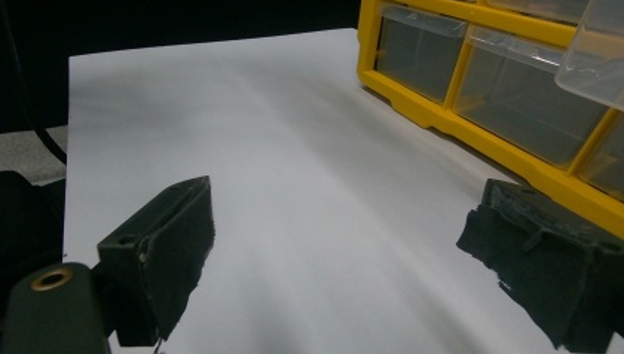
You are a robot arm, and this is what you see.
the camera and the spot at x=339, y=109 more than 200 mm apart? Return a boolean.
true
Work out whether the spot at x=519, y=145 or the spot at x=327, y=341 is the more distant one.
the spot at x=519, y=145
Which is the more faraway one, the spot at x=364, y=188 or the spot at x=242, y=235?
the spot at x=364, y=188
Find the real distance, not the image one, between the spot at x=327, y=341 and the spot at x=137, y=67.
448 mm
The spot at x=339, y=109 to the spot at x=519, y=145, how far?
182 mm
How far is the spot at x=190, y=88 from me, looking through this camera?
398 mm
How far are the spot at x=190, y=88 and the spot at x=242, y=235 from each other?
256 mm
